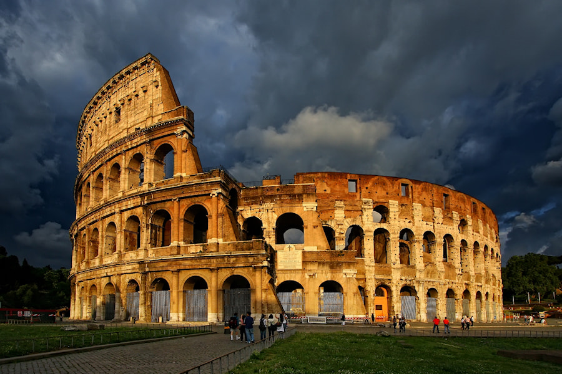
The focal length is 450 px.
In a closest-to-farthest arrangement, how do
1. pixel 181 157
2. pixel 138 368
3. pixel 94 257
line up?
pixel 138 368
pixel 181 157
pixel 94 257

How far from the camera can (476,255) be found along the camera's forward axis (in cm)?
4784

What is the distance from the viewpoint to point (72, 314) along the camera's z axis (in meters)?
42.5

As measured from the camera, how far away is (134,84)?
3922 centimetres

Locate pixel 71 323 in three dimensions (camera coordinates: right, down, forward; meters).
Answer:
(-16.34, 10.64, 34.78)

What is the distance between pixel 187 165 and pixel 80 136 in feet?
76.8

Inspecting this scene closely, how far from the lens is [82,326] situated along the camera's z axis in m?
23.8

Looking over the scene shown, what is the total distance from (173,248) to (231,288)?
5.23 m

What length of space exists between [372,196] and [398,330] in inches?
570

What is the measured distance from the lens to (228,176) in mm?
35688

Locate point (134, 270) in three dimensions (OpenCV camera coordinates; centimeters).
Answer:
(-1103, 633, 3359)

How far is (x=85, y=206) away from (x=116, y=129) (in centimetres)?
935

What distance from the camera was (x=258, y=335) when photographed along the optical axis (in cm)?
2205

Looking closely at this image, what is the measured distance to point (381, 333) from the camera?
23375mm

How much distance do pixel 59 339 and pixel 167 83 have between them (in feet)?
82.4

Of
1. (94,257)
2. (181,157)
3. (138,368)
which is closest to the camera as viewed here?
(138,368)

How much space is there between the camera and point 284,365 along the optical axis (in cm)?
1221

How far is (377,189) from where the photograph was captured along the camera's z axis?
40.4 meters

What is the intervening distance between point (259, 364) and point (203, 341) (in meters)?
7.25

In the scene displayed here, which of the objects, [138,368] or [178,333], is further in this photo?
[178,333]

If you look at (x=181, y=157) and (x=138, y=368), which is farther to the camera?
(x=181, y=157)

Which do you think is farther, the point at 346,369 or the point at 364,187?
the point at 364,187

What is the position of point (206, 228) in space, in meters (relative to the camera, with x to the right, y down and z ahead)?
(-6.43, 3.58, 38.41)
